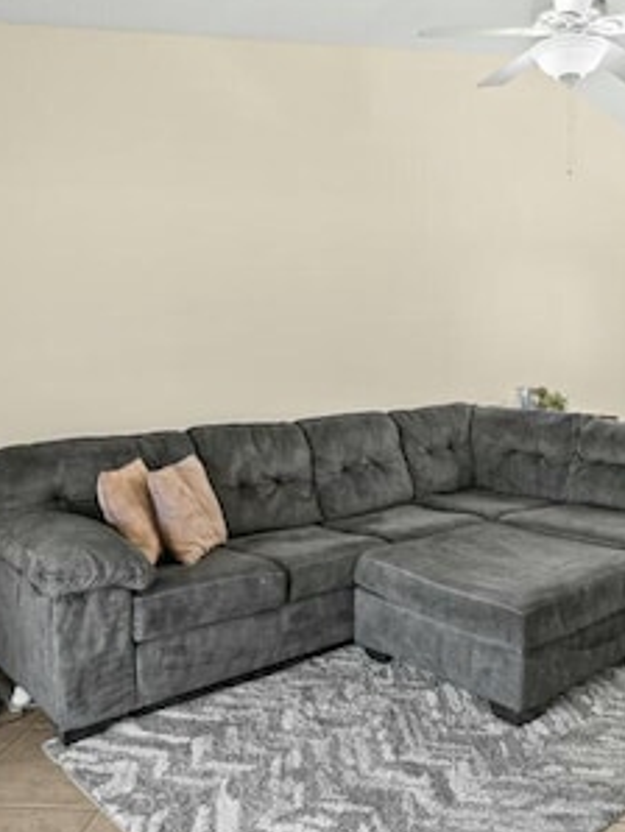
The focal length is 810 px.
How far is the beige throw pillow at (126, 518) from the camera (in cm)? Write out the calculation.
Edge pixels: (132, 460), (153, 565)
Real span: about 40.0 cm
Span in the image = sqrt((153 - 132)^2 + (565 - 460)^2) = 107 px
Distance from the camera = focal length * real span / span in the image = 810 * 40.0 / 107 = 302.8 cm
